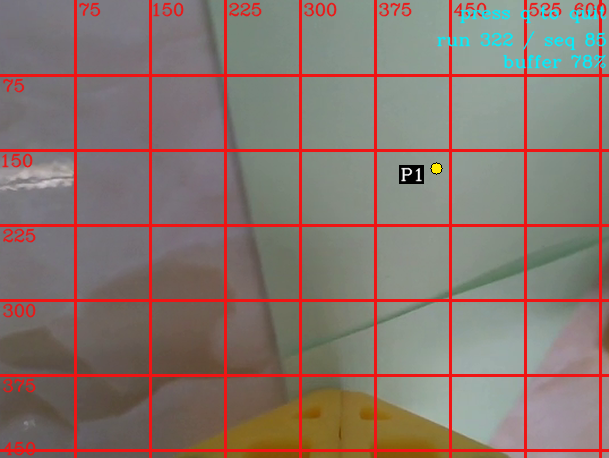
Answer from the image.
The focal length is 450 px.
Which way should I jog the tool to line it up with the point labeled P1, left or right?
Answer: Right.
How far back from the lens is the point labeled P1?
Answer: About 0.094 m.
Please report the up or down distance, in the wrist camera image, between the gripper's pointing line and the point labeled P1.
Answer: Up: 0.046 m.
